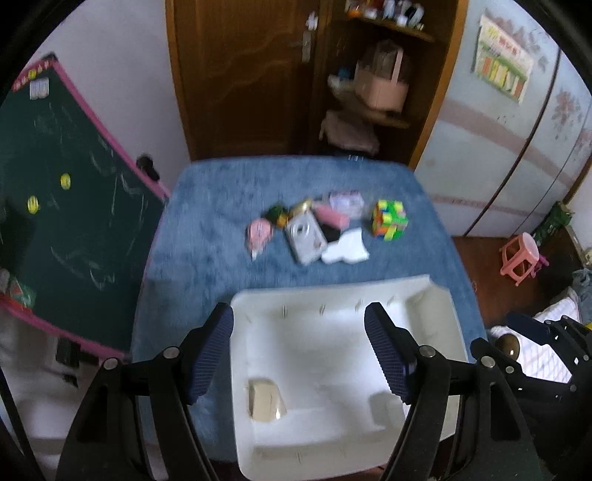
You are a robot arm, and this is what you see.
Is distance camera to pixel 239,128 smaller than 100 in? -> yes
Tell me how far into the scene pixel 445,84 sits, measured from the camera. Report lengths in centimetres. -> 51.7
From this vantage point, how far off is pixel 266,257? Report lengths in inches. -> 15.6
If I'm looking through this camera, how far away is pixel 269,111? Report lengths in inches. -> 48.0
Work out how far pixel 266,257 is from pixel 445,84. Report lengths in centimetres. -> 83.9
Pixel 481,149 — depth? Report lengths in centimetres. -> 74.6
